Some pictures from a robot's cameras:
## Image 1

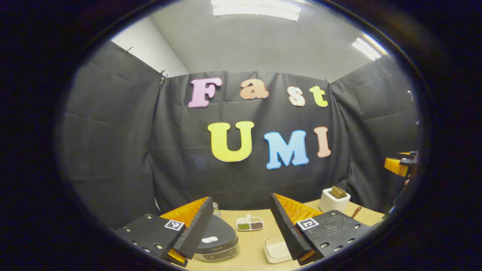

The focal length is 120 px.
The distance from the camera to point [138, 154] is 676mm.
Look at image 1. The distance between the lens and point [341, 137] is 909mm.
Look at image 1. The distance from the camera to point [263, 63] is 1772mm.
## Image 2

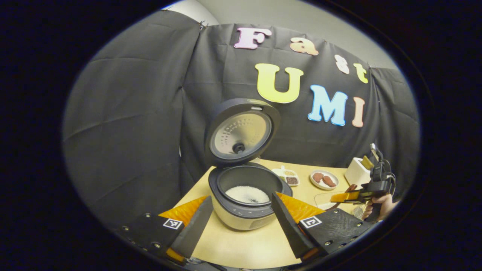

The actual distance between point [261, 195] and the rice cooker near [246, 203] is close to 184mm.
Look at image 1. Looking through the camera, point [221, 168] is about 866mm away.
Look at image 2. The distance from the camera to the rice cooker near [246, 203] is 273mm.
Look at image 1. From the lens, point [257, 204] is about 842mm away.
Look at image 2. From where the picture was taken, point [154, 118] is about 596mm away.
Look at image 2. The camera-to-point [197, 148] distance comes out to 930mm.
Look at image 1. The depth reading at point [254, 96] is 958mm.
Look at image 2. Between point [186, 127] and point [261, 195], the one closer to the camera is point [261, 195].
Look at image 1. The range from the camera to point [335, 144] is 928mm.
